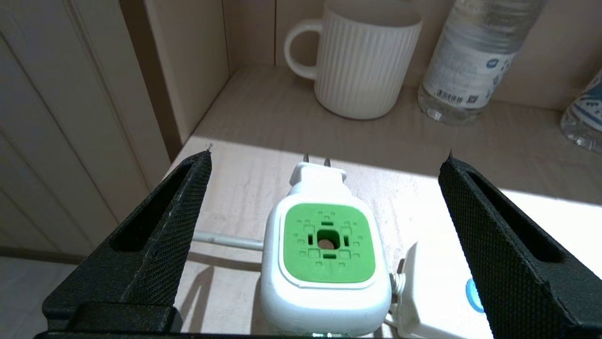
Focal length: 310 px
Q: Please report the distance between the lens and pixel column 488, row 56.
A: 255 mm.
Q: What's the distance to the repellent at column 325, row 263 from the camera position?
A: 109 mm.
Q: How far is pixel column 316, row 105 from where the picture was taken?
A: 320 mm.
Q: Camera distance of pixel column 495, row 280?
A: 83 mm.
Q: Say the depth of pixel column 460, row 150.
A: 287 mm.
